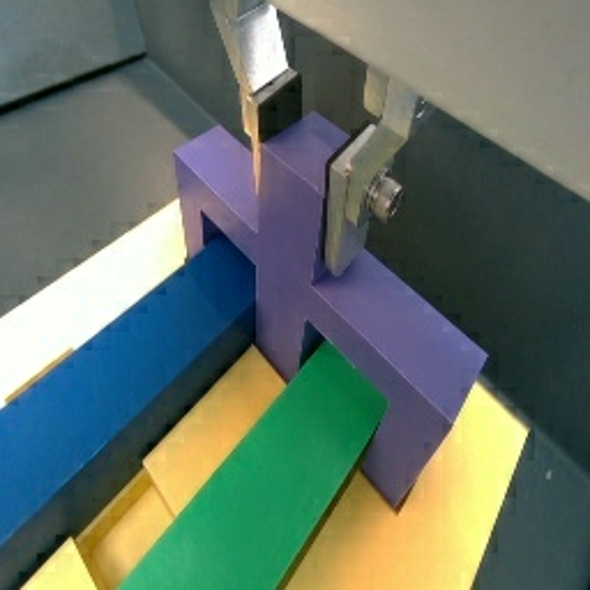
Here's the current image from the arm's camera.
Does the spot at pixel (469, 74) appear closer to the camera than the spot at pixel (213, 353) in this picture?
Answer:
Yes
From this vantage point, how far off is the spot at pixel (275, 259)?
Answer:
Around 0.152 metres
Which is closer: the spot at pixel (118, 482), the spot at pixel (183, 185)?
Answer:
The spot at pixel (118, 482)
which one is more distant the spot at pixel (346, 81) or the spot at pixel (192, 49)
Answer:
The spot at pixel (192, 49)
